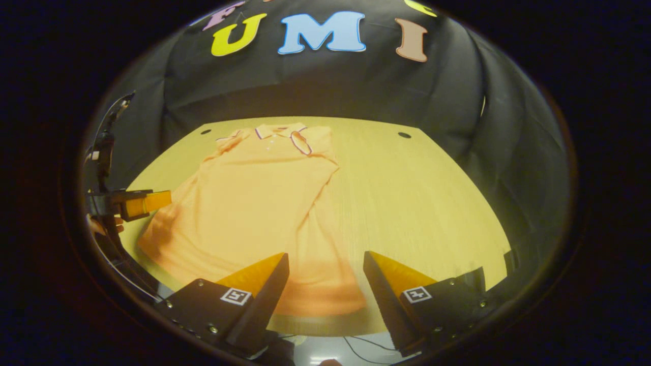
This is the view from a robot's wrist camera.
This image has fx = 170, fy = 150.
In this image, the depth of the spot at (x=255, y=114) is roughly 65.1 cm.
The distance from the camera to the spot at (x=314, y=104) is 61.4 cm.
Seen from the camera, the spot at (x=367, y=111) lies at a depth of 62.2 cm.
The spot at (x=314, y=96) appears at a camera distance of 58.5 cm.
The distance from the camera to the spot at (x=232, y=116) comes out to 63.4 cm.
